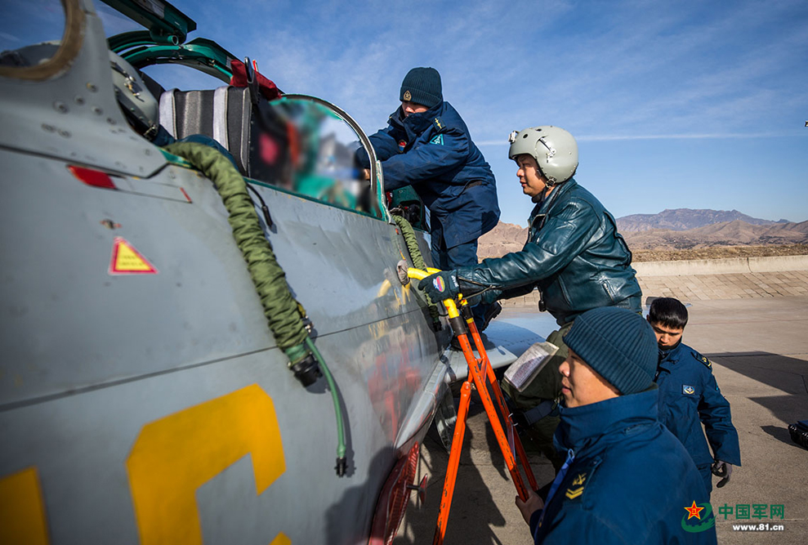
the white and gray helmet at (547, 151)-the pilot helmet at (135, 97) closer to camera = the pilot helmet
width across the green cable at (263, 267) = 0.06 m
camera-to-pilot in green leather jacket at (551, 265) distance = 1.97 m
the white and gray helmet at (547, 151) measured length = 0.32 m
